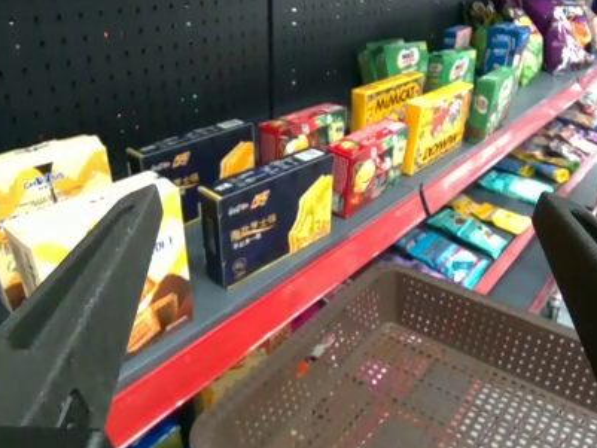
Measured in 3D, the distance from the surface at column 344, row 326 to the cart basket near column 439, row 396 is 13 cm.
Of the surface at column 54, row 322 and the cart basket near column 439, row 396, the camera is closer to the surface at column 54, row 322.
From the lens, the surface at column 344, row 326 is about 57 cm away.
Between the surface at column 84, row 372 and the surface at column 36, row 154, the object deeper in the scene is the surface at column 36, row 154.
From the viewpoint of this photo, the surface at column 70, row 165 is 43 cm away.
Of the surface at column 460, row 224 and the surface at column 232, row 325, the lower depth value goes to the surface at column 232, row 325.
